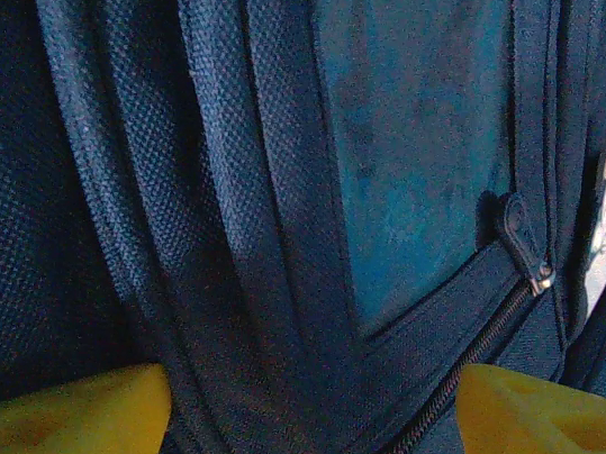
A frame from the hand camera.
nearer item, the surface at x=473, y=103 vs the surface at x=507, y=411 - the surface at x=507, y=411
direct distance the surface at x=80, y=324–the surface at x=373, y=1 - 91 millimetres
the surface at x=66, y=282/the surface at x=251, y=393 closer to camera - the surface at x=66, y=282
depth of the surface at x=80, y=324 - 80 millimetres
